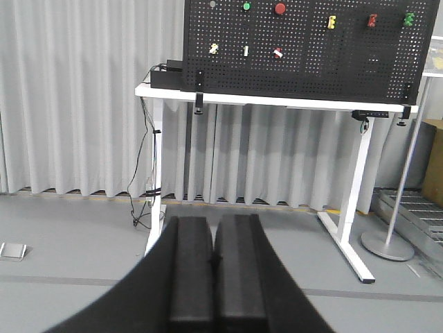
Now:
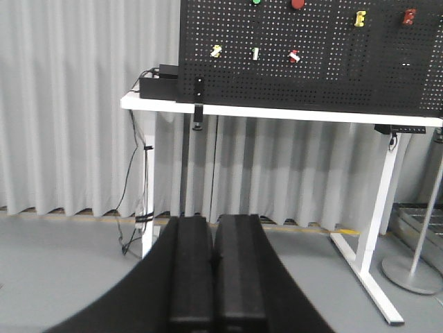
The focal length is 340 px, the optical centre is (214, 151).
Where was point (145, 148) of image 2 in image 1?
[154, 132]
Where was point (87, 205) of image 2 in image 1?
[101, 187]
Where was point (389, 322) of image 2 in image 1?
[362, 279]
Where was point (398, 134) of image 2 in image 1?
[370, 120]
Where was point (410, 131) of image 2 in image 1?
[375, 115]
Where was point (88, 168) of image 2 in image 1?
[102, 153]
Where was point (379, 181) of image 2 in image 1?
[356, 161]
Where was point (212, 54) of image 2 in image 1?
[210, 51]
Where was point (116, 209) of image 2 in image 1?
[127, 190]
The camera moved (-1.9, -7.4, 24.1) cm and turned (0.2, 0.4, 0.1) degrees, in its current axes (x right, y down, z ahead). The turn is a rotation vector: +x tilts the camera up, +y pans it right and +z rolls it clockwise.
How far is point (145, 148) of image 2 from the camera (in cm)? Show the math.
Match in image 1: (154, 132)
Lens distortion: small
With the camera's turn undone = (154, 132) rotated by (-0.2, -0.4, -0.1) degrees = (152, 133)
Shift in y = 133 − 148 = -15 px
Pixels from centre = 133 − 151 = -18 px
Depth = (focal length × move down − pixels from centre × move ahead) ÷ shift = (340 × (-7.4) − (-18) × 24.1) ÷ (-15) = (-2516 − (-433.8)) ÷ (-15) = -2082.2 ÷ (-15) = 138.8 cm
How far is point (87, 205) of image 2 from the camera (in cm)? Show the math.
Match in image 1: (101, 187)
Lens distortion: small
With the camera's turn undone = (101, 187) rotated by (-0.2, -0.4, -0.1) degrees = (98, 188)
Shift in y = 188 − 205 = -17 px
Pixels from centre = 188 − 151 = 37 px
Depth = (focal length × move down − pixels from centre × move ahead) ÷ shift = (340 × (-7.4) − 37 × 24.1) ÷ (-17) = (-2516 − 891.7) ÷ (-17) = -3407.7 ÷ (-17) = 200.5 cm
